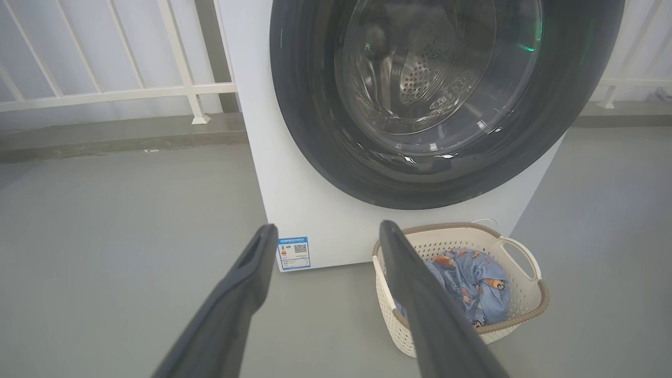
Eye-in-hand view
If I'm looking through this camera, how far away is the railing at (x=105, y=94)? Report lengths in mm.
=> about 1040 mm
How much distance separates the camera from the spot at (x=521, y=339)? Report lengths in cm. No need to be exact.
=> about 50 cm
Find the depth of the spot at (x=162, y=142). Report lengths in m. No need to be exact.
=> about 1.13 m
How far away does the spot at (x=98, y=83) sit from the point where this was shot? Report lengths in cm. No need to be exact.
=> about 103 cm
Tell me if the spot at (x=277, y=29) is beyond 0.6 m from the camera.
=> no
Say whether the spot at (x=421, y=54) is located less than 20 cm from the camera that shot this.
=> no
